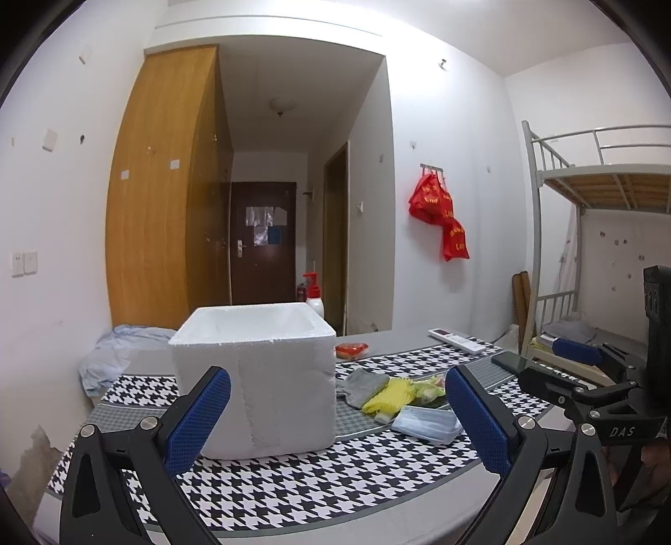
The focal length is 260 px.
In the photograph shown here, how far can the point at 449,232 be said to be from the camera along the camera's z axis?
1.62m

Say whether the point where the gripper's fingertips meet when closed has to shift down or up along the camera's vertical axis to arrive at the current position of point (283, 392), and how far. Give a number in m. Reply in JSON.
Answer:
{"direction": "down", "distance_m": 0.072}

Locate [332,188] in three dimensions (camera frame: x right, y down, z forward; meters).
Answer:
(-0.055, -1.208, 2.872)

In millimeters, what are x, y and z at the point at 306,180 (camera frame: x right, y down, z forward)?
(-501, -1789, 3872)

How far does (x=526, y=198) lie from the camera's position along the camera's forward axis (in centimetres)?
196.1

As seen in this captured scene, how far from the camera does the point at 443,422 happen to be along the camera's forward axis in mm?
285

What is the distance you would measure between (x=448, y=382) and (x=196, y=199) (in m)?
1.82

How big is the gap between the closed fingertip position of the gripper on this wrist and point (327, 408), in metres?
0.18

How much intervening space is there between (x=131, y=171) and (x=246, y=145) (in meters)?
2.65

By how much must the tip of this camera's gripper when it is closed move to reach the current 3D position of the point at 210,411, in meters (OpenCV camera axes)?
(-0.052, 0.014, -0.042)

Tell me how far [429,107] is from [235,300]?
360.4cm

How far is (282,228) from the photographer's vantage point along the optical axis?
3884 mm

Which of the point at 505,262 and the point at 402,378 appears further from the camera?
the point at 505,262

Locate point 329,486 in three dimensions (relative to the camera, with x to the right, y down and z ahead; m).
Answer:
(-0.008, 0.215, 0.225)

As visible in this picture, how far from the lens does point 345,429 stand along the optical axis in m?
0.33

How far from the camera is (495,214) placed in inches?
72.02

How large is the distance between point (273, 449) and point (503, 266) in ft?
7.62

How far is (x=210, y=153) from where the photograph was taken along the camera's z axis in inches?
69.33

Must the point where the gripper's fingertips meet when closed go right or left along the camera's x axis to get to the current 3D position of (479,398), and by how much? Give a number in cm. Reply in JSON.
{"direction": "right", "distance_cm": 5.5}

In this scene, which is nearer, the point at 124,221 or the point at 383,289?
the point at 124,221

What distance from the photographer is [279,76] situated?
164.5cm

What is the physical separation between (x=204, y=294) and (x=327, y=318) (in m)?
1.64

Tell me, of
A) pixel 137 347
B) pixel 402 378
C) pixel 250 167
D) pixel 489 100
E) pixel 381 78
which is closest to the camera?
pixel 402 378

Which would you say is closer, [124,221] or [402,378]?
[402,378]

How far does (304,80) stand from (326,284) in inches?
89.52

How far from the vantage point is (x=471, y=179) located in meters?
1.70

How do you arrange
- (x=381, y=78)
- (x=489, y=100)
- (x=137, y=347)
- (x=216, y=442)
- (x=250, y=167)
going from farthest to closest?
(x=250, y=167) > (x=489, y=100) > (x=381, y=78) > (x=137, y=347) > (x=216, y=442)
